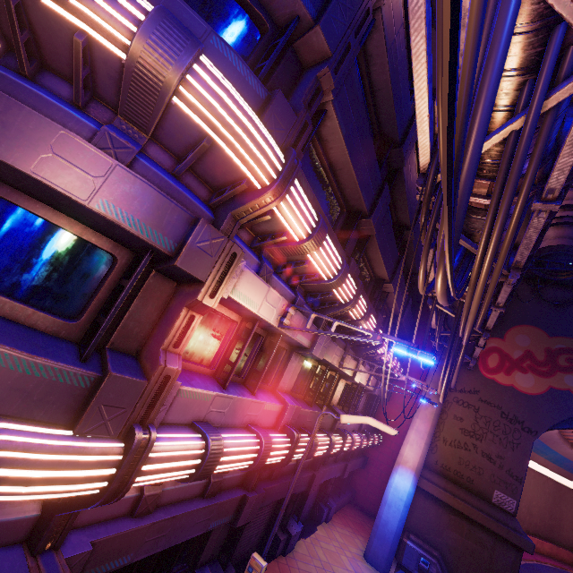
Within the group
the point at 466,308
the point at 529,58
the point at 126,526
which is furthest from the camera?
the point at 466,308

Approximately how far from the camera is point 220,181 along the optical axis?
4598mm

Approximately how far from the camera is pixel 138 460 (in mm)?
3729

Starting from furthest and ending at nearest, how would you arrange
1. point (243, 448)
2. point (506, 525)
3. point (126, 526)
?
point (506, 525) > point (243, 448) > point (126, 526)

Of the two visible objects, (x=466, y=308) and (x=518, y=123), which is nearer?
(x=518, y=123)

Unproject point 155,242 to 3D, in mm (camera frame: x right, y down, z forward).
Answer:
(-1699, -574, 3711)

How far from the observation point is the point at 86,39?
10.5 feet

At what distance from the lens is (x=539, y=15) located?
3.07 metres

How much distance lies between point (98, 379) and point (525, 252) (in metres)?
8.17

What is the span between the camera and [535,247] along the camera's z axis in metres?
9.98

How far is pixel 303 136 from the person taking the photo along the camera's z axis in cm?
505

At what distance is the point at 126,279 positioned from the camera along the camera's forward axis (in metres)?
3.95

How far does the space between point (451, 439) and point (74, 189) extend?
20.6 metres

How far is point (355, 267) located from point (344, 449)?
843 cm

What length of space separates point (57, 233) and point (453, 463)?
20.5 meters

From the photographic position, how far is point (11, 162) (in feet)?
9.98

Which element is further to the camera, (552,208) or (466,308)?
(466,308)

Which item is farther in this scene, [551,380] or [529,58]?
[551,380]

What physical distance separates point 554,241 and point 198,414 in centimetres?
1881

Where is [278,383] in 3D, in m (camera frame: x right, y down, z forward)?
(-0.22, 2.81, 8.29)

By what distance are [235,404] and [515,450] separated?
17.3 meters

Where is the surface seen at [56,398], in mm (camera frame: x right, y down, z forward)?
(-2597, 1271, 3240)

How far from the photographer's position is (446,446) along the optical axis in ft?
54.5
